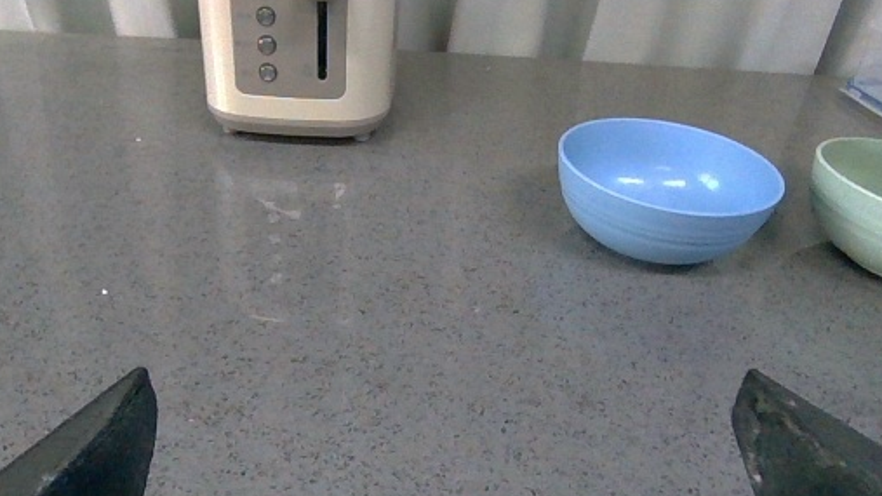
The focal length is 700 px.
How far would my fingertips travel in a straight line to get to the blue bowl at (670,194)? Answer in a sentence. From the fingertips, the distance to the blue bowl at (670,194) comes to 42 centimeters.
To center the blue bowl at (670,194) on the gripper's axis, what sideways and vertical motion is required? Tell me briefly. It's 19 centimeters right and 13 centimeters down.
